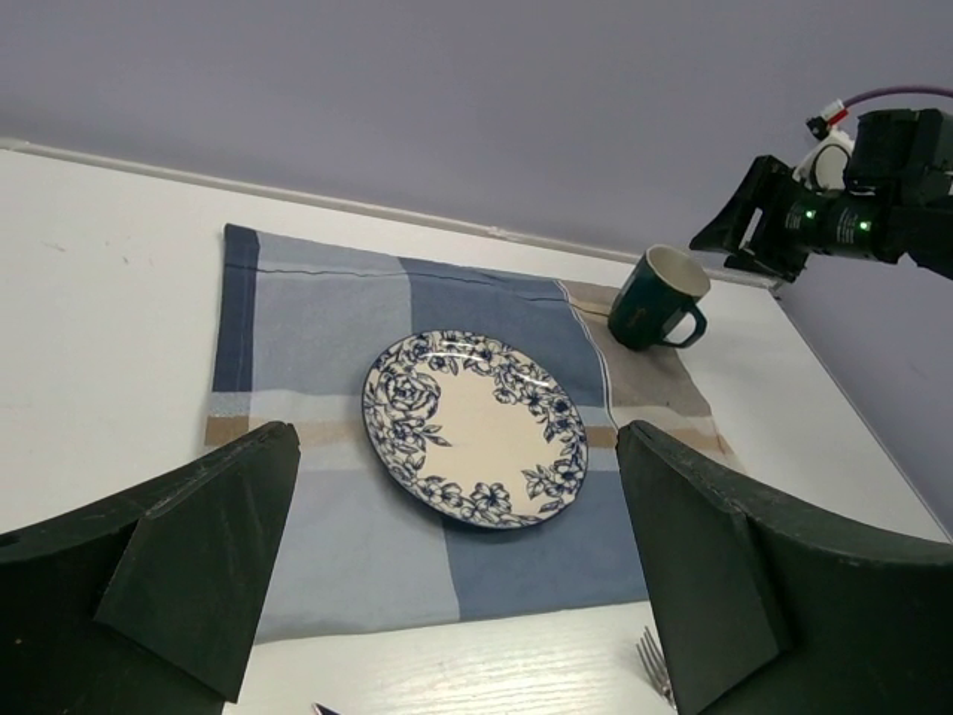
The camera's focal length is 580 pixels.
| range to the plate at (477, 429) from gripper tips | 389 mm |
